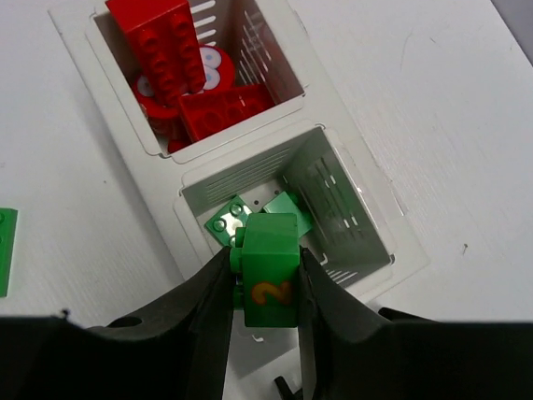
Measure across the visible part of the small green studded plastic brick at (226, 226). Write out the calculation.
Physical size ≈ 3.2 cm
Endpoints: (215, 238), (247, 206)
Apparent size = sqrt((247 - 215)^2 + (238 - 206)^2) = 45 px
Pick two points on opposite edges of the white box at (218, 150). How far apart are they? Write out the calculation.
Physical size ≈ 10.4 cm
Endpoints: (140, 190), (335, 91)
Apparent size = sqrt((335 - 140)^2 + (190 - 91)^2) = 219 px
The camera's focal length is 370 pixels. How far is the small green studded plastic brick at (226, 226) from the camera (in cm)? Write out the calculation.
Distance from the camera = focal length * physical size / apparent size = 370 * 3.2 / 45 = 26.3 cm
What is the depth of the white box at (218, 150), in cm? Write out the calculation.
Distance from the camera = focal length * physical size / apparent size = 370 * 10.4 / 219 = 17.6 cm
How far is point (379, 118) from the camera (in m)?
0.327
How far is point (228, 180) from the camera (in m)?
0.195
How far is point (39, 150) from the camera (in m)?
0.278
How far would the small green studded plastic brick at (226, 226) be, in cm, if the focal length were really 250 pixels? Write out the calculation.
Distance from the camera = focal length * physical size / apparent size = 250 * 3.2 / 45 = 17.8 cm
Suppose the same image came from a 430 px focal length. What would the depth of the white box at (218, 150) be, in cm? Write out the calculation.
Distance from the camera = focal length * physical size / apparent size = 430 * 10.4 / 219 = 20.4 cm
